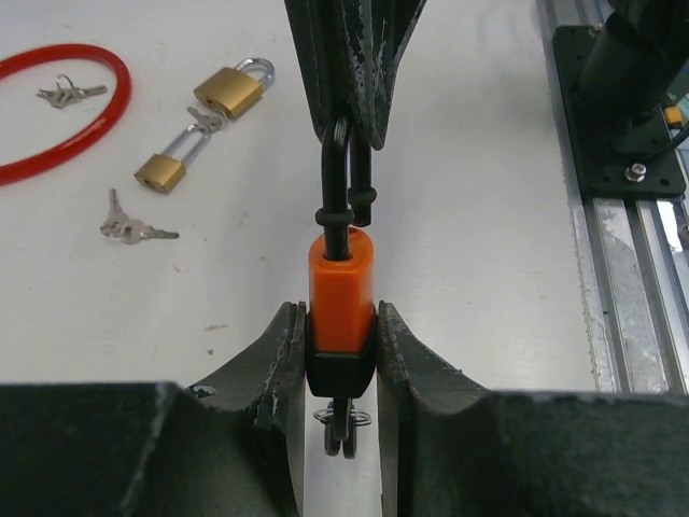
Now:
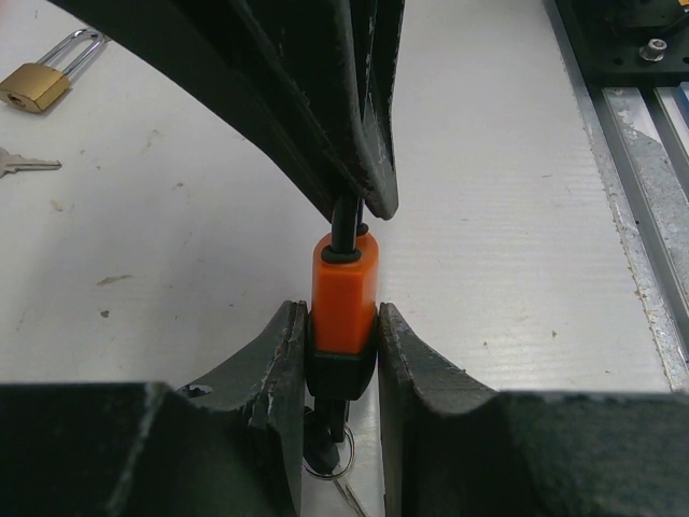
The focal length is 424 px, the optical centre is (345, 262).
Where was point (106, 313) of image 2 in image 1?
[211, 352]
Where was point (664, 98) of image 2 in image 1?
[643, 210]
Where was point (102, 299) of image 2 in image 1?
[208, 341]
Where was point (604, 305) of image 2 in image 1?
[566, 379]
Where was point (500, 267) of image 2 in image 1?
[491, 342]
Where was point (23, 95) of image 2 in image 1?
[154, 180]
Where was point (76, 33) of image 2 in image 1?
[190, 128]
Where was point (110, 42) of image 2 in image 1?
[213, 134]
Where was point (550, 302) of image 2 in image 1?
[526, 372]
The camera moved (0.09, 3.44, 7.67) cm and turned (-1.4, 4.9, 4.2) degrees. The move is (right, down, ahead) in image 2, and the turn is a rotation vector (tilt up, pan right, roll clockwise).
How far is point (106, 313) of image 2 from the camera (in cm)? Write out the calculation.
Same point in image 1: (211, 352)
Lens distortion: small
Corrected for the turn = (211, 352) rotated by (1.4, -4.9, -4.2) degrees = (178, 355)
Disparity in x = 178 - 106 = 72 px
Pixels from centre = 178 - 345 = -167 px
Depth = (focal length * move right - pixels from centre * move ahead) / disparity = (424 * 0.09 - (-167) * 7.67) / 72 = (38.16 - (-1280.89)) / 72 = 1319.05 / 72 = 18.3 cm
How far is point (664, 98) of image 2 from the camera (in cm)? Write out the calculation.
Same point in image 1: (643, 210)
Lens distortion: small
Corrected for the turn = (643, 210) rotated by (1.4, -4.9, -4.2) degrees = (588, 183)
Disparity in y = 183 - 98 = 85 px
Pixels from centre = 183 - 262 = -79 px
Depth = (focal length * move down - pixels from centre * move ahead) / disparity = (424 * 3.44 - (-79) * 7.67) / 85 = (1458.56 - (-605.93)) / 85 = 2064.49 / 85 = 24.3 cm
